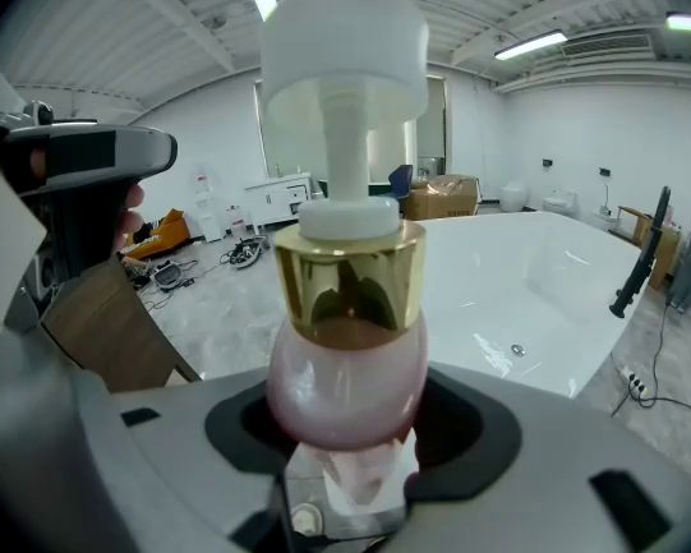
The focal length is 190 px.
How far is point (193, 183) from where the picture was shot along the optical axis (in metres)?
2.904

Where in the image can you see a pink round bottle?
[348,381]

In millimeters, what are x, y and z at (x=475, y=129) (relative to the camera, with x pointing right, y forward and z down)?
(2656, 2853, -3048)

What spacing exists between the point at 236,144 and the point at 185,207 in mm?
1566

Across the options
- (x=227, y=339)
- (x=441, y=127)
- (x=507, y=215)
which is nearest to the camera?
(x=507, y=215)

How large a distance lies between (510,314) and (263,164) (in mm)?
3885

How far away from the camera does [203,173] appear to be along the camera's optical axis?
286.5cm

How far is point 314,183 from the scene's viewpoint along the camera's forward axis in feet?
10.980

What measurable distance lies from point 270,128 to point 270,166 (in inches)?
26.88

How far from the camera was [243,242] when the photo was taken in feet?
7.421

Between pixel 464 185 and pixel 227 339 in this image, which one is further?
pixel 464 185

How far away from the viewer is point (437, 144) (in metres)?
3.181

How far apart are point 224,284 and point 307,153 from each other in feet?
8.686

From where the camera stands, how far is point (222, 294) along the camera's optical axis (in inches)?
63.57

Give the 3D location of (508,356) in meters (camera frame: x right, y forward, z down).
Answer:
(0.705, 0.647, 0.365)

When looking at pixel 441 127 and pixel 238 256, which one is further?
pixel 441 127

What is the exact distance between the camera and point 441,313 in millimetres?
918

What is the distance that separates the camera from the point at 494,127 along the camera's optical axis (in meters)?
2.765
